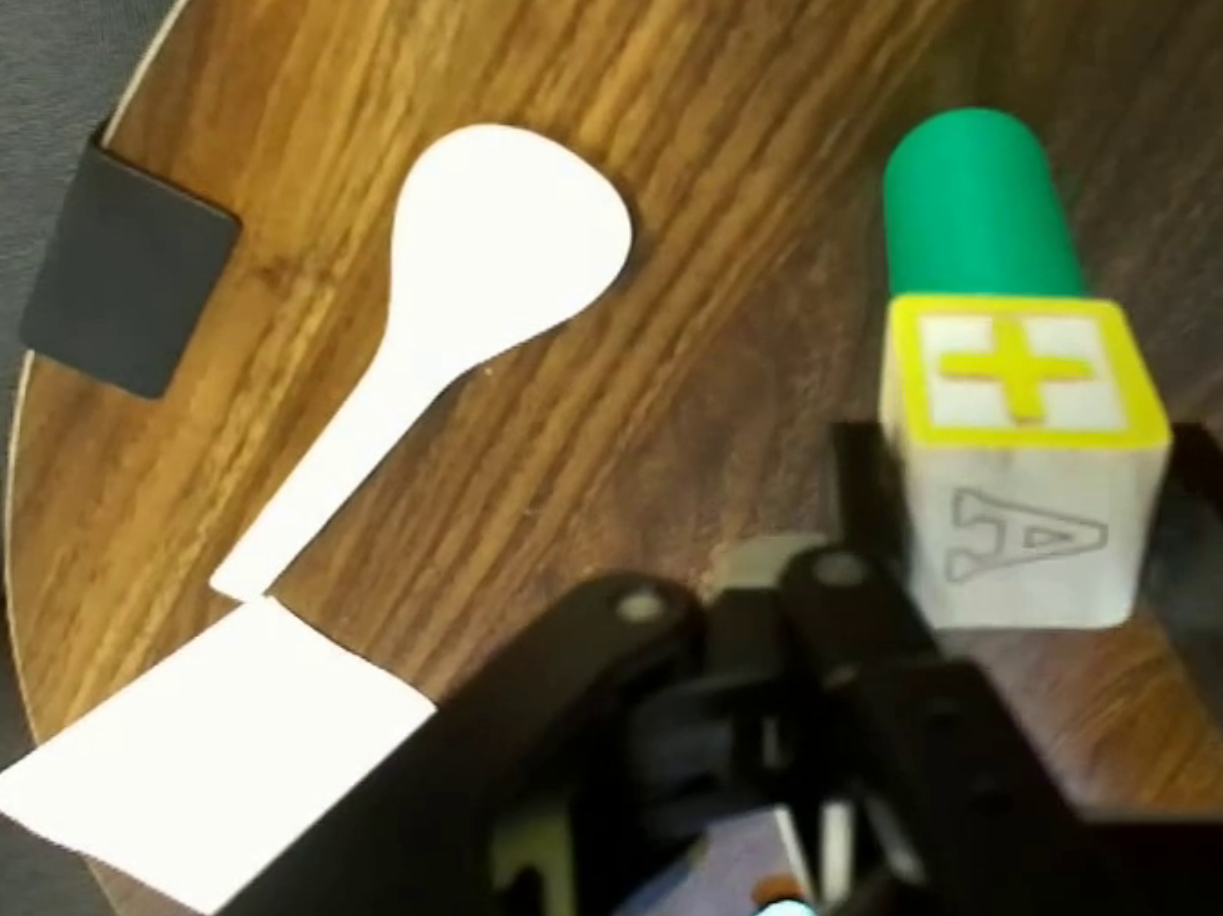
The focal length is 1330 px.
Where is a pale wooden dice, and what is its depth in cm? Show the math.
Position in the image: (1022, 412)
Opposite edges: (1025, 298), (1025, 626)
Size in pixels = 626 - 298 = 328 px
Physical size ≈ 4.1 cm
Depth = focal length × physical size / size in pixels = 1330 × 4.1 / 328 = 16.6 cm
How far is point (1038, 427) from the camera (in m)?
0.150
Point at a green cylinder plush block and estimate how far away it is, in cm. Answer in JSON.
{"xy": [982, 243], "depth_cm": 18.9}
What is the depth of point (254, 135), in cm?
22.5
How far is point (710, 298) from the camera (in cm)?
24.4
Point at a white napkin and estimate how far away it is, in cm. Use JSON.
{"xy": [191, 775], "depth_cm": 33.8}
